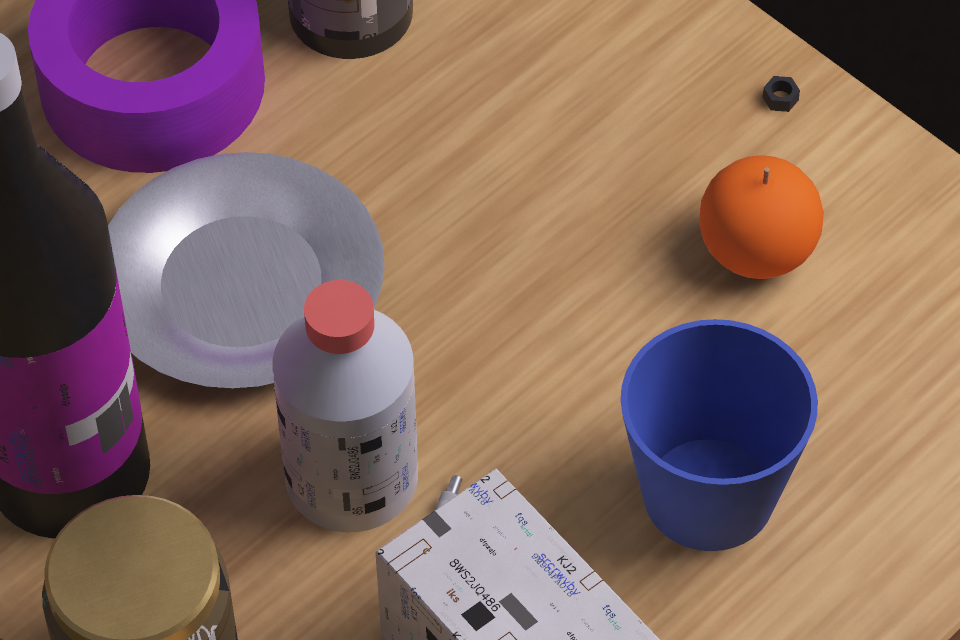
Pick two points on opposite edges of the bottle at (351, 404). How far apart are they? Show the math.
Real span ≈ 6.1 cm
Opposite edges: (277, 412), (414, 399)
Apparent span = √((414 - 277)² + (412 - 399)²) = 138 px
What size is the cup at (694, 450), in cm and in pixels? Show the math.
Real span ≈ 10.4 cm
Opposite edges: (657, 527), (755, 327)
Apparent span = √((755 - 657)² + (527 - 327)²) = 223 px
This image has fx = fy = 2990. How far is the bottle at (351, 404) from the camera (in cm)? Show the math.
Depth = focal length · real span / apparent span = 2990 · 6.1 / 138 = 132.2 cm
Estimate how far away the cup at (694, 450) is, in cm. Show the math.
Depth = focal length · real span / apparent span = 2990 · 10.4 / 223 = 139.4 cm
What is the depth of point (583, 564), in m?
1.283
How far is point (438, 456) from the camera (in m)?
1.404
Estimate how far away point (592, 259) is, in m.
1.469
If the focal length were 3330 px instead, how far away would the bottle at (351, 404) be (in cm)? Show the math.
Depth = focal length · real span / apparent span = 3330 · 6.1 / 138 = 147.2 cm
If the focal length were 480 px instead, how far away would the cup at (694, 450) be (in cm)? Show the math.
Depth = focal length · real span / apparent span = 480 · 10.4 / 223 = 22.4 cm
